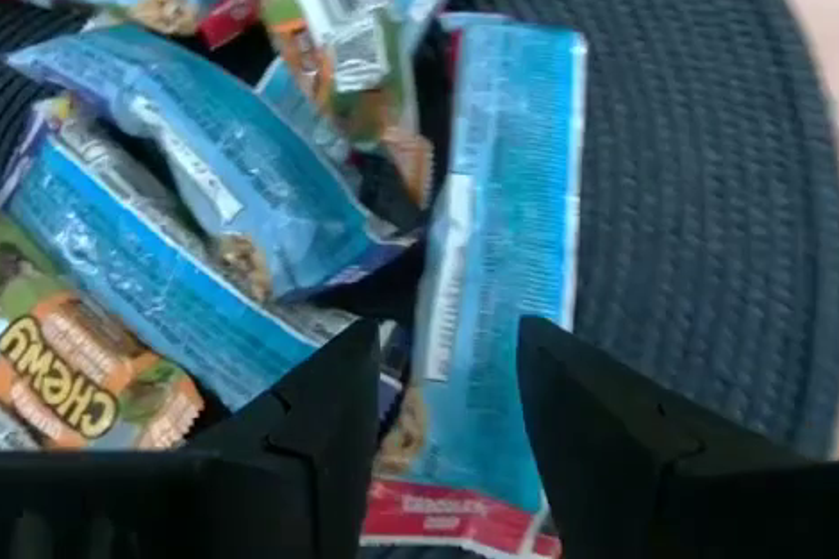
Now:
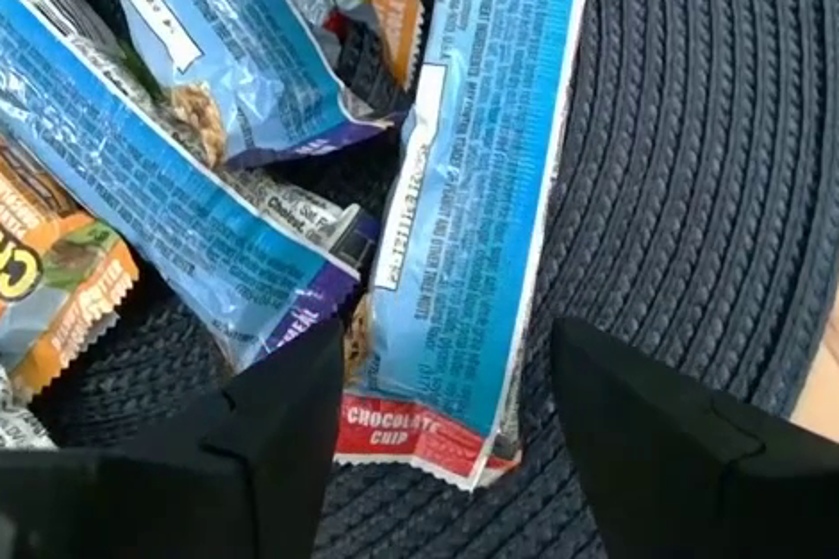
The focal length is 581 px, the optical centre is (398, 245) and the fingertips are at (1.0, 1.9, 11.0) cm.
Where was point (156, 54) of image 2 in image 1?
[204, 207]
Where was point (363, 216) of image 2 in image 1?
[397, 330]
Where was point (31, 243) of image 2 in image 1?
[108, 386]
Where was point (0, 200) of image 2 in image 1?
[80, 350]
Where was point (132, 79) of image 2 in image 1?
[184, 227]
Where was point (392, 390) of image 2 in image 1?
[445, 478]
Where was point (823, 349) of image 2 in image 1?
out of view
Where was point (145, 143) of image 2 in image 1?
[201, 287]
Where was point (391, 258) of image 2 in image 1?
[439, 352]
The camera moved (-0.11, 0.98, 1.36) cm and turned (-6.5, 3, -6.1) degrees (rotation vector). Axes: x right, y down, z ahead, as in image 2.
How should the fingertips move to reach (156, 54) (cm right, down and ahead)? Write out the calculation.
Same point in image 1: (204, 207)
Lens distortion: small
With the camera's turn undone = (204, 207) rotated by (6.5, -3, 6.1) degrees = (175, 116)
Parallax in y = 116 - 54 = 62 px
Pixels from centre = 116 - 245 = -129 px
Depth = (focal length * move down - pixels from centre * move ahead) / parallax = (581 * 0.98 - (-129) * 1.36) / 62 = (569.38 - (-175.44)) / 62 = 744.82 / 62 = 12.0 cm
Right of the camera = (x - centre x) * depth / focal length = (156 - 398) * 12.0 / 581 = -5.0 cm
Down from the camera = (y - centre y) * depth / focal length = (54 - 245) * 12.0 / 581 = -3.9 cm
From the fingertips = (right, down, depth) - fingertips = (-5.0, -3.9, 12.0) - (1.0, 1.9, 11.0) = (-6.0, -5.8, 1.0) cm
If I closed now, would that point be between the fingertips? no
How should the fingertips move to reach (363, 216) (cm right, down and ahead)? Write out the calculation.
Same point in image 1: (397, 330)
Lens distortion: small
With the camera's turn undone = (397, 330) rotated by (6.5, -3, 6.1) degrees = (361, 262)
Parallax in y = 262 - 216 = 46 px
Pixels from centre = 262 - 245 = 17 px
Depth = (focal length * move down - pixels from centre * move ahead) / parallax = (581 * 0.98 - 17 * 1.36) / 46 = (569.38 - 23.12) / 46 = 546.26 / 46 = 11.9 cm
Right of the camera = (x - centre x) * depth / focal length = (363 - 398) * 11.9 / 581 = -0.7 cm
Down from the camera = (y - centre y) * depth / focal length = (216 - 245) * 11.9 / 581 = -0.6 cm
From the fingertips = (right, down, depth) - fingertips = (-0.7, -0.6, 11.9) - (1.0, 1.9, 11.0) = (-1.7, -2.5, 0.9) cm
If I closed now, would that point be between the fingertips? no
